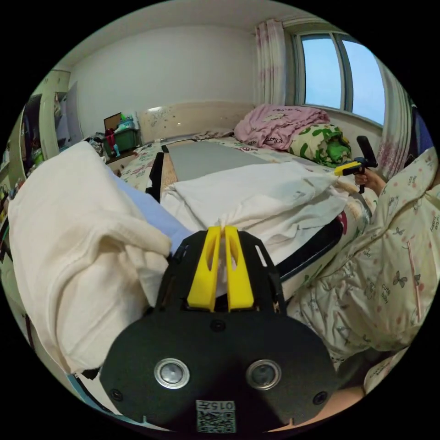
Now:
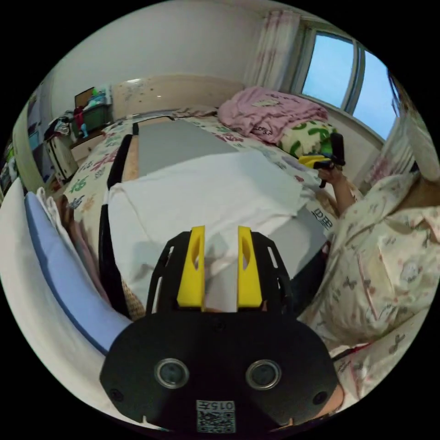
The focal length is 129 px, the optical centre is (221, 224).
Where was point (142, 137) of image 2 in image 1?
[173, 153]
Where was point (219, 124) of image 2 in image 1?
[236, 142]
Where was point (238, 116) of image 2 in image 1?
[251, 131]
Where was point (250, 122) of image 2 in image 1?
[262, 134]
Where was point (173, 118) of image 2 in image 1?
[197, 140]
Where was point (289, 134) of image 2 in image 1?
[297, 139]
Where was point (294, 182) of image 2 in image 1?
[303, 171]
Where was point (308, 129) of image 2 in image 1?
[312, 132]
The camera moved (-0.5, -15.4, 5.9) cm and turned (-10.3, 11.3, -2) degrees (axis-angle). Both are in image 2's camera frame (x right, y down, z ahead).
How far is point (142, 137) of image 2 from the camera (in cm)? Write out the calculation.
Match in image 1: (173, 153)
Lens distortion: too large to triangulate
Estimated depth ≈ 62.0 cm
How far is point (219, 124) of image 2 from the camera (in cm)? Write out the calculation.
Match in image 1: (236, 142)
Lens distortion: too large to triangulate
Estimated depth ≈ 94.2 cm
